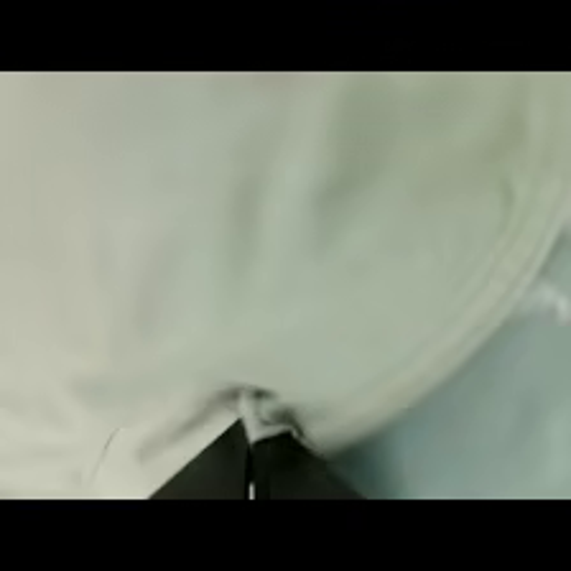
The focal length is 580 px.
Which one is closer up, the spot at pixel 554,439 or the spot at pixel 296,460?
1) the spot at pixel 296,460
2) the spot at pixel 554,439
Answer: 1
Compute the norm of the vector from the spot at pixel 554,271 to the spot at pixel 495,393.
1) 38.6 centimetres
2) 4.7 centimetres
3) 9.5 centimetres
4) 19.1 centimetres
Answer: 2
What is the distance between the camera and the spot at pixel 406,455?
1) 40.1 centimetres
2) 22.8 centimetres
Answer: 2
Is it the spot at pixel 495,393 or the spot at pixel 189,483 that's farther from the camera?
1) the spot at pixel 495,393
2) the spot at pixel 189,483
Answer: 1
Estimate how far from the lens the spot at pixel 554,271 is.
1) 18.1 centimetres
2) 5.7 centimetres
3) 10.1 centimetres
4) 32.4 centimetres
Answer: 1
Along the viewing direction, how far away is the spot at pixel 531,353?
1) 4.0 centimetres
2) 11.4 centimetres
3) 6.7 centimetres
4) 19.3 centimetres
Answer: 4
